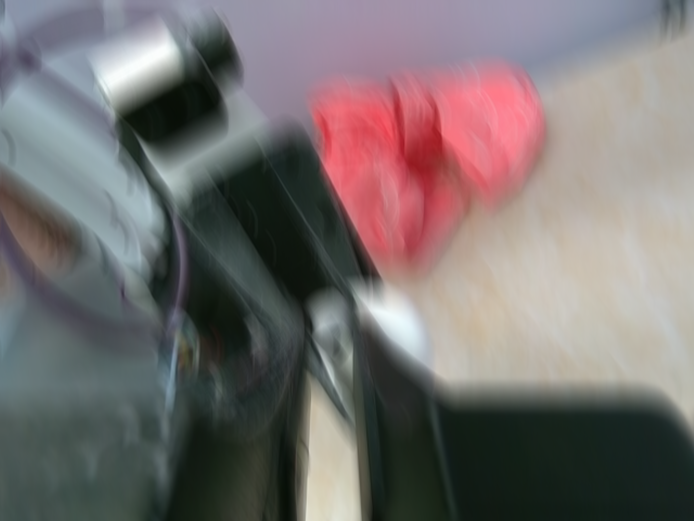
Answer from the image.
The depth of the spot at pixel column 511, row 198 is 52.1 centimetres.
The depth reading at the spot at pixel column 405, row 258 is 48.4 centimetres.
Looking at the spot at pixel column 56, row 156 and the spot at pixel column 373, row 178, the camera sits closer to the spot at pixel column 56, row 156.
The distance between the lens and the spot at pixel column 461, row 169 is 53.2 centimetres.
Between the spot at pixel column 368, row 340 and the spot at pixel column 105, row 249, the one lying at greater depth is the spot at pixel column 105, row 249.
